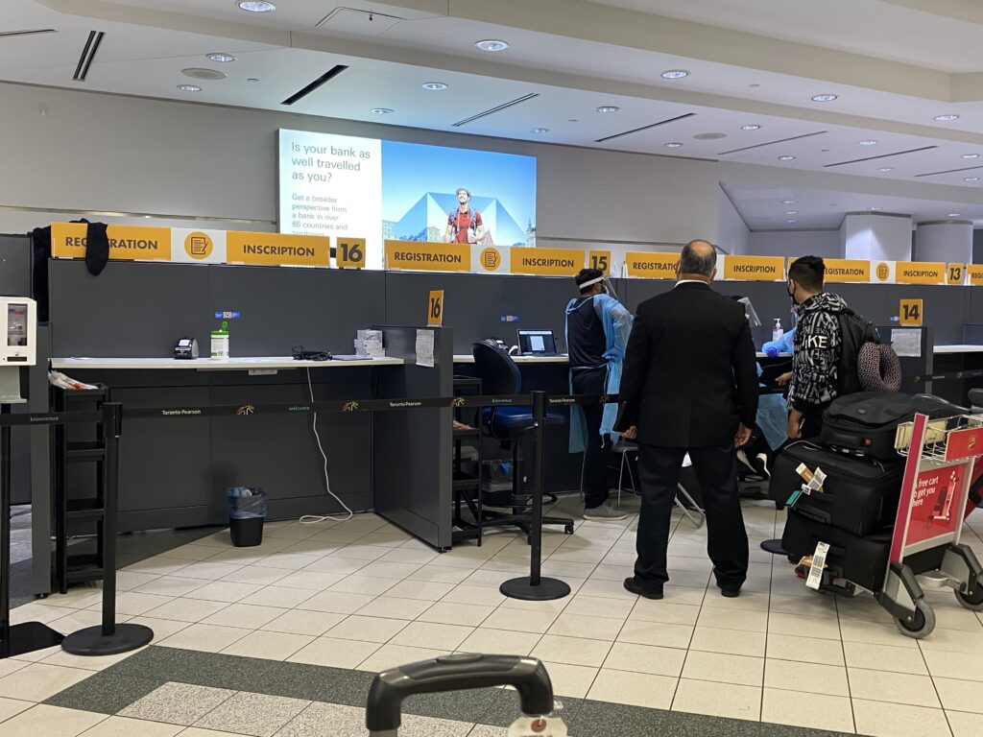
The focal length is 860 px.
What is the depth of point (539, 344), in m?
5.887
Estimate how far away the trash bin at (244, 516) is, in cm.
454.3
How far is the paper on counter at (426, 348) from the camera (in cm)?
455.5
